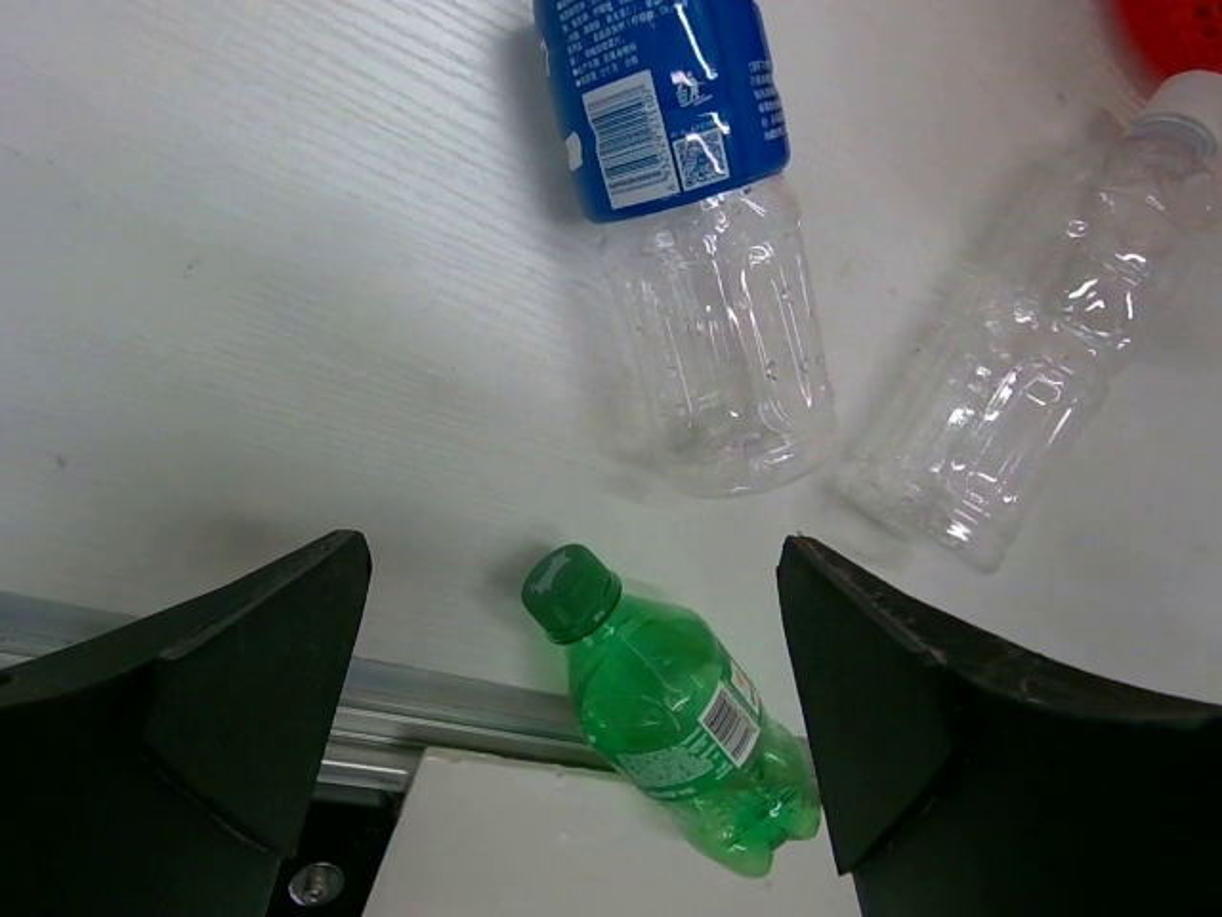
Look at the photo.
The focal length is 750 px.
Could you tell me the width of the green bottle located at (669,707)? Best guess: 2.3 inches.
From the camera, how far is the white cap? Somewhere near 11.3 inches.
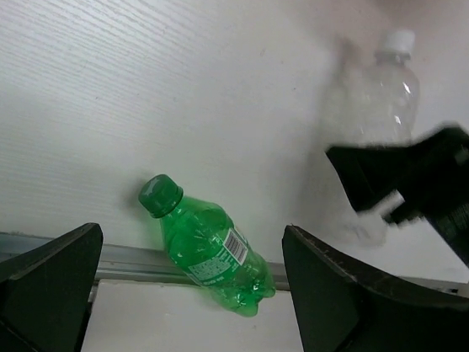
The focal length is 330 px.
Could you tell me the width of the white cap? Best guess: 0.9 inches.
From the camera, how far is the white cap? Somewhere near 14.3 inches.
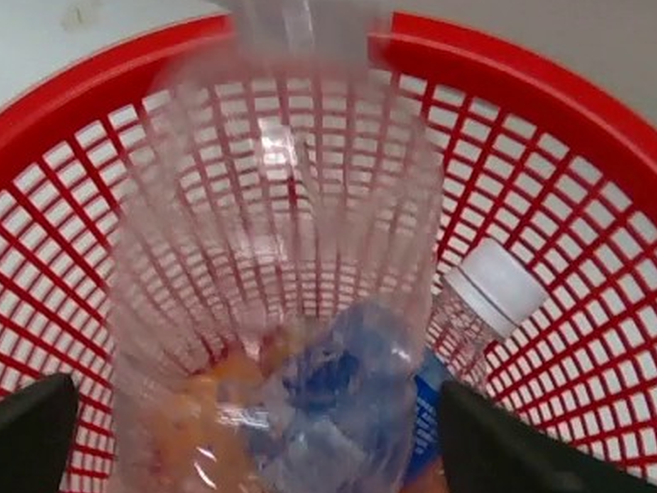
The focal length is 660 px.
From the camera, how far is the white cap located at (502,292)? Somewhere near 9.3 inches.
